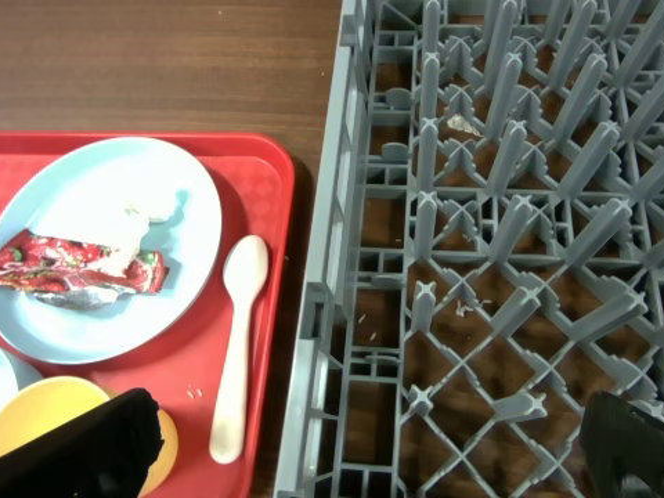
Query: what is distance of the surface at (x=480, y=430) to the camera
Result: 263 millimeters
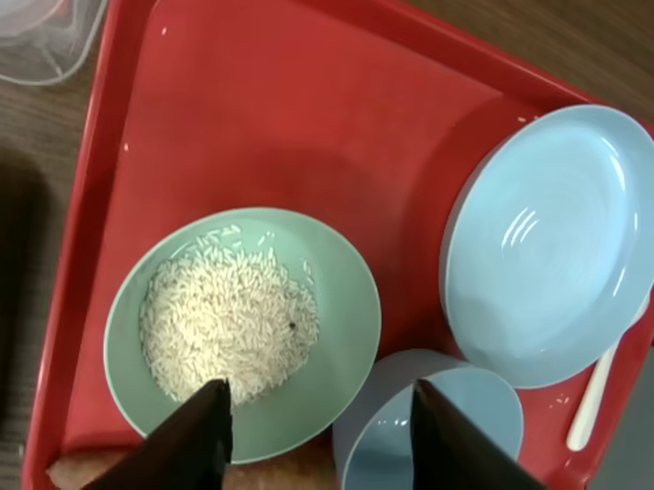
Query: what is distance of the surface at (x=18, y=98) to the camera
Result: 180 millimeters
